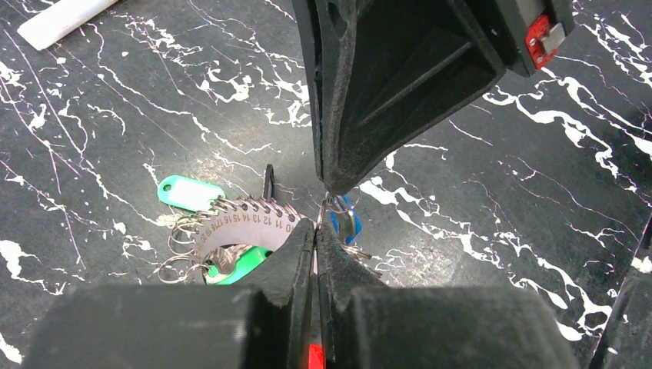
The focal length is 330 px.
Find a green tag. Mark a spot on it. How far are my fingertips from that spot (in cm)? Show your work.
Where the fingertips would meet: pixel (314, 227), depth ≈ 14.9 cm
Green tag: pixel (188, 194), depth ≈ 23.4 cm
Ahead = object depth − fingertip depth = 23.4 − 14.9 = 8.5 cm
Right of the fingertips ≈ -9.0 cm
Down from the fingertips ≈ -1.3 cm
Total distance = √(ahead² + right² + down²) = √(8.5² + (-9.0)² + (-1.3)²) = 12.4 cm
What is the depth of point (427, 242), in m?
0.238
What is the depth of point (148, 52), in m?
0.273
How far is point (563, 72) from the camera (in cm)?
29.7
